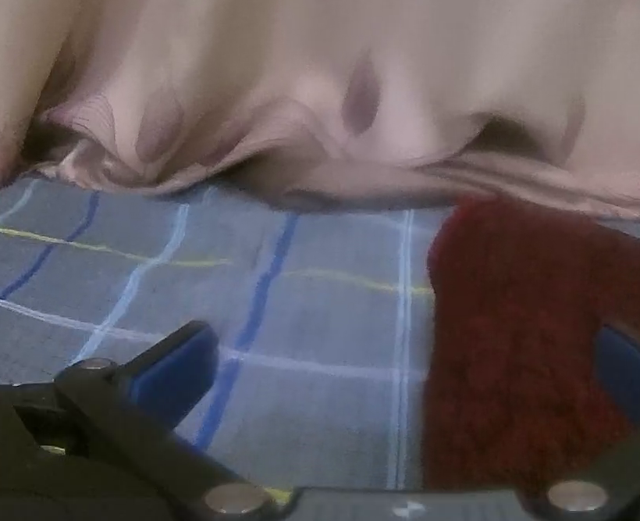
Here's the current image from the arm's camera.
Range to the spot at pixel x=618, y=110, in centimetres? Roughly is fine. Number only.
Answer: 56
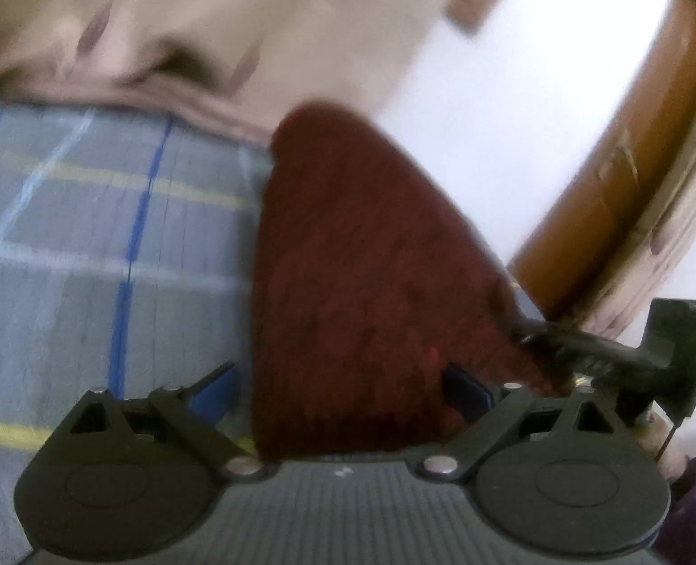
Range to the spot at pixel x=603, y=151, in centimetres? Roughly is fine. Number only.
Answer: 64
